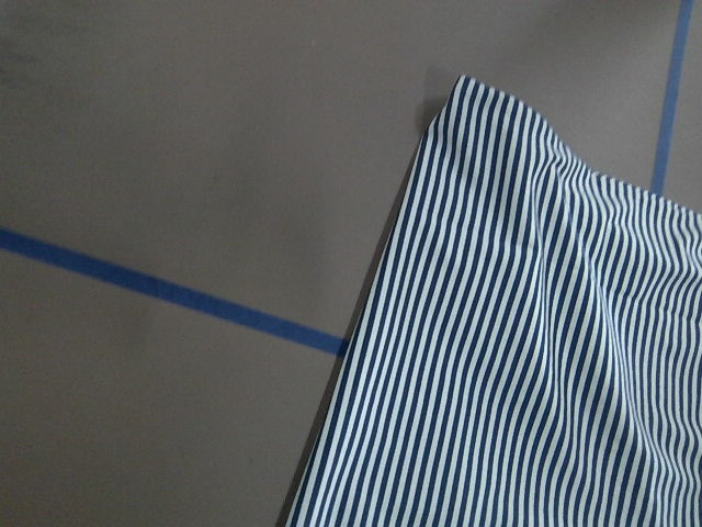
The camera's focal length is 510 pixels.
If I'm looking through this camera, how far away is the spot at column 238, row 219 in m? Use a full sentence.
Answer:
The spot at column 238, row 219 appears at a camera distance of 0.242 metres.
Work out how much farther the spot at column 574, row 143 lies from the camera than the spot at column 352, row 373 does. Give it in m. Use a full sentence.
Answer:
In this image, the spot at column 574, row 143 is behind the spot at column 352, row 373 by roughly 0.038 metres.
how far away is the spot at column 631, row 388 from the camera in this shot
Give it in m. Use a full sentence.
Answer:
The spot at column 631, row 388 is at a depth of 0.287 metres.
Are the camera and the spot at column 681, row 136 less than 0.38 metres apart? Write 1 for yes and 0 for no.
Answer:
1
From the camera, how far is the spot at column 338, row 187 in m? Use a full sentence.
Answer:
Measured from the camera, the spot at column 338, row 187 is 0.253 metres away.
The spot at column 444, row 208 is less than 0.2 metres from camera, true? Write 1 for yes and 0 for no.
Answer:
0
